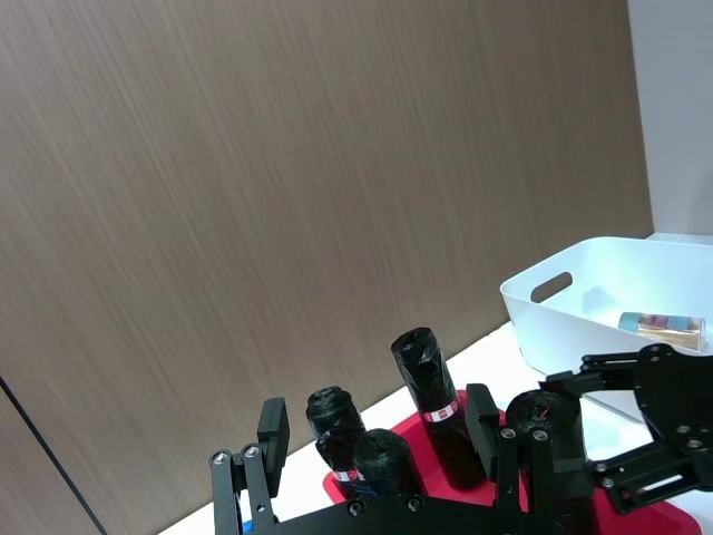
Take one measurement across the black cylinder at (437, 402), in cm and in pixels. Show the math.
Real size ≈ 15.9 cm
Edges: (408, 332), (473, 485)
Apparent size = sqrt((473 - 408)^2 + (485 - 332)^2) = 166 px
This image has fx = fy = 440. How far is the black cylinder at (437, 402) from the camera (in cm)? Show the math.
Depth = focal length * real size / apparent size = 440 * 15.9 / 166 = 42.1 cm
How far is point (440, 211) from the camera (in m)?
0.62
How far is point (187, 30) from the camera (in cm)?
46.0
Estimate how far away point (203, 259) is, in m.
0.49
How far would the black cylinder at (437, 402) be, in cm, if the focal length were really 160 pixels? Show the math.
Depth = focal length * real size / apparent size = 160 * 15.9 / 166 = 15.3 cm
